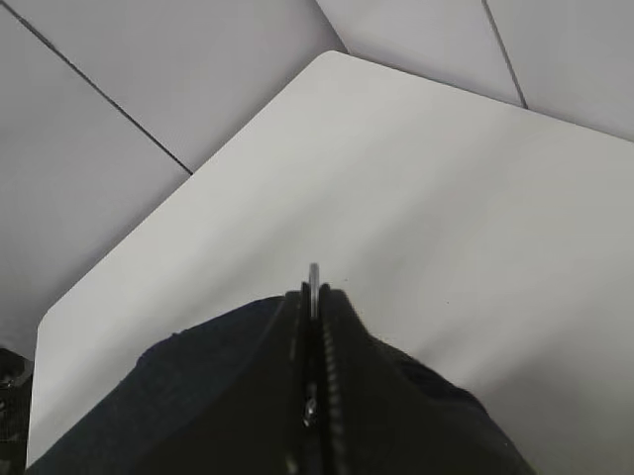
Find the depth of the point at (236,169). [centimetres] 69.4 centimetres, roughly.
How far from the camera would you say the point at (325,318) is? [centimetres] Around 10.1 centimetres.
Depth estimate for the point at (220,446), please. [centimetres] About 6.2 centimetres.
